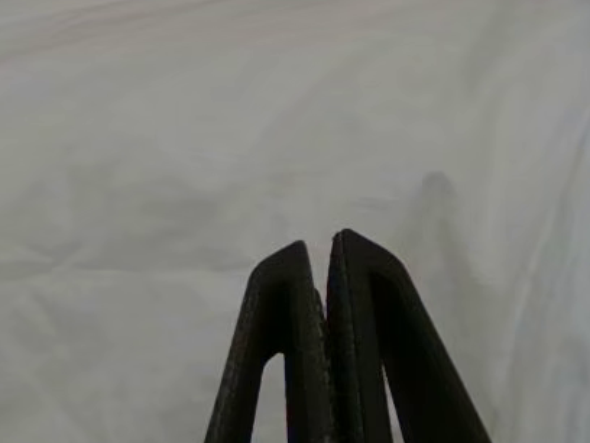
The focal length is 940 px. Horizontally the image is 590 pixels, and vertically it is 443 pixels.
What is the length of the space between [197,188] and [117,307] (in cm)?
6.9

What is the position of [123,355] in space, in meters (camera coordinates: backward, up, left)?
(-0.442, -0.064, 0.082)

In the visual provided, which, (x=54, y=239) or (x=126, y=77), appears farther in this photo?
(x=126, y=77)

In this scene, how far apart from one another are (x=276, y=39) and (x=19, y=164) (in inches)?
6.18

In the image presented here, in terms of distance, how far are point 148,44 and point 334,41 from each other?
0.349 ft

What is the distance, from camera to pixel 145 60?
0.521 metres

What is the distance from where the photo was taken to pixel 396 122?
18.23 inches

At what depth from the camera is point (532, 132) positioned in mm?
455

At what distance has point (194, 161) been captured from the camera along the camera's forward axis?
1.519ft

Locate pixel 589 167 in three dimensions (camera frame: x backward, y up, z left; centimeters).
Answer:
(-43.9, 2.4, -13.5)

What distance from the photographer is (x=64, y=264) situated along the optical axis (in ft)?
1.494

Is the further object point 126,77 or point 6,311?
point 126,77

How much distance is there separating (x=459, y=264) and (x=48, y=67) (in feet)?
0.838

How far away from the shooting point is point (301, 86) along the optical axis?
488mm

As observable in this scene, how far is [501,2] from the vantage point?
55.7 centimetres

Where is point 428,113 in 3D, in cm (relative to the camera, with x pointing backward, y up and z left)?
(-46.6, 5.2, -6.5)

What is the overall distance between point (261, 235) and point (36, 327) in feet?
0.393

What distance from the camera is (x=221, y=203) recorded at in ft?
1.484

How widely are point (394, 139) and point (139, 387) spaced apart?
17.0cm

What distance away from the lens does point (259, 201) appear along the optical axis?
450mm
